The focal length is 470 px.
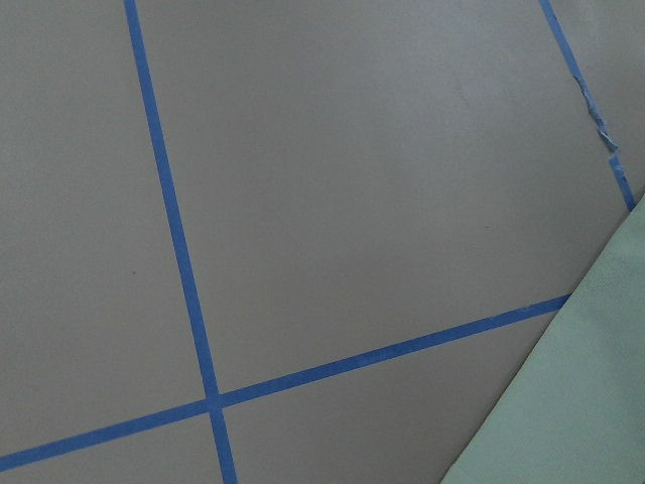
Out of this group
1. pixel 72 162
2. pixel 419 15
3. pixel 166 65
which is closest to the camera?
pixel 72 162

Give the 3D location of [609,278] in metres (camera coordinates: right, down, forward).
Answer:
(0.250, 0.030, 0.408)

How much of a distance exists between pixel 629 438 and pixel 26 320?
485 millimetres

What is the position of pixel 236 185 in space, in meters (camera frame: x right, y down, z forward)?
(-0.073, -0.050, 0.395)

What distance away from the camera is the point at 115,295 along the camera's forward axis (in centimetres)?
36.5

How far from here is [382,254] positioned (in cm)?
39.4

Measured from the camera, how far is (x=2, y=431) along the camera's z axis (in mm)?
336

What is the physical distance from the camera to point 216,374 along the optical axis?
1.180 ft

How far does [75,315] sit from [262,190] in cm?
17.5

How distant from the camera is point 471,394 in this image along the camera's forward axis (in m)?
0.38

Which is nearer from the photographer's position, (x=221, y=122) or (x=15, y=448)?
(x=15, y=448)

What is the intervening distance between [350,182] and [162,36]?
0.701 ft

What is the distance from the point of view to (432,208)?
0.41 meters

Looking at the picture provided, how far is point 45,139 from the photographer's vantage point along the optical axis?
1.272ft

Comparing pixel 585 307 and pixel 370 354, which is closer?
pixel 370 354

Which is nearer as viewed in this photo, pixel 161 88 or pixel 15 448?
pixel 15 448

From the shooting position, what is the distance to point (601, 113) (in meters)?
0.45

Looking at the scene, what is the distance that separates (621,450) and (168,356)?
0.37 metres

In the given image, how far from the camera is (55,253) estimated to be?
368 mm

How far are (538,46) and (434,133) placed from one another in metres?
0.15

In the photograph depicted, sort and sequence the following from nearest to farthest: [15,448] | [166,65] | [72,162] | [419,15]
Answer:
[15,448], [72,162], [166,65], [419,15]

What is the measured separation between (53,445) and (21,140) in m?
0.24

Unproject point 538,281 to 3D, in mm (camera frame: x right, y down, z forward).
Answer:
(185, 32, 403)
